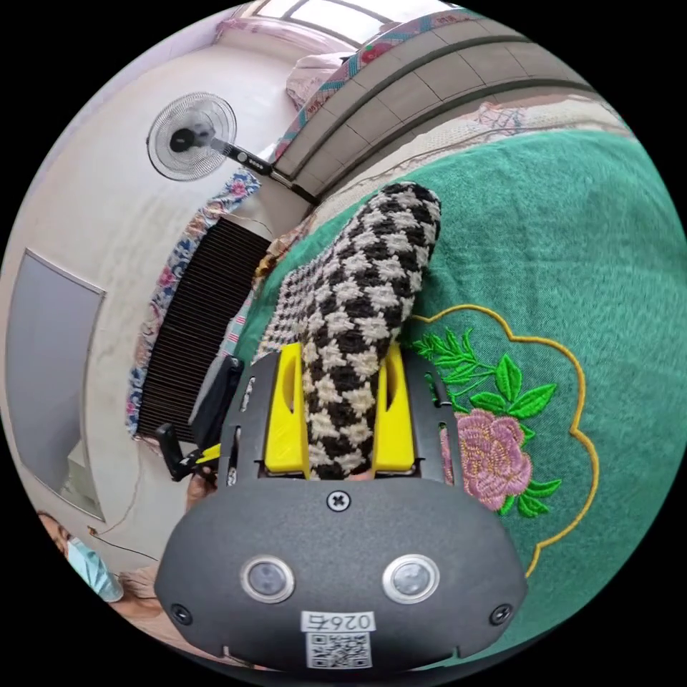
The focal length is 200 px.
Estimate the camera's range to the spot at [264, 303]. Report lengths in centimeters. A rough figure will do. 70 cm
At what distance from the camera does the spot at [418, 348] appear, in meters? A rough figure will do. 0.17 m
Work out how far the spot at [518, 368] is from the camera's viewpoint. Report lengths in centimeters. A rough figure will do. 10 cm
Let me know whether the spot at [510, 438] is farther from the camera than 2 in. Yes
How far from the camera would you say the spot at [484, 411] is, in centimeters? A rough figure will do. 12 cm
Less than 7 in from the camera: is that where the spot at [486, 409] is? Yes
